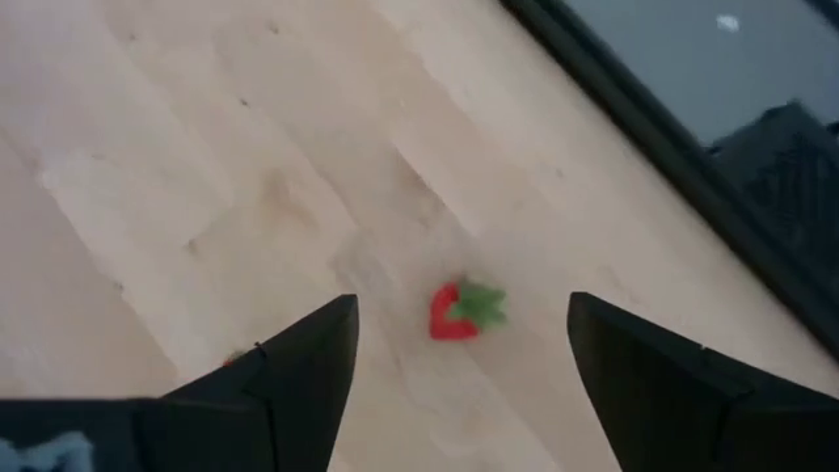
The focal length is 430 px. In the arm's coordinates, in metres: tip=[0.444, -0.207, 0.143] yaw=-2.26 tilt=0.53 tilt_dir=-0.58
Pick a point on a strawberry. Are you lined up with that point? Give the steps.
Strawberry: pixel (467, 312)
Going straight down, the gripper lands at: (452, 309)
Offset right in the image ≈ 0.008 m
Offset up in the image ≈ -0.001 m
Image right, in the arm's axes = (cos(yaw), sin(yaw)) = (cos(-2.26), sin(-2.26)) = (-0.636, -0.772)
Image up, in the arm's axes = (-sin(yaw), cos(yaw)) = (0.772, -0.636)
Move = offset right · image right + offset up · image up = 0.008 · (-0.636, -0.772) + (-0.001) · (0.772, -0.636) = (-0.006, -0.006) m
Goal = tip + move = (0.444, -0.207) + (-0.006, -0.006) = (0.438, -0.213) m
Distance to move = √((-0.006)² + (-0.006)²) = 0.008 m
Lined up (within 0.02 m)? 0.008 < 0.02, so yes
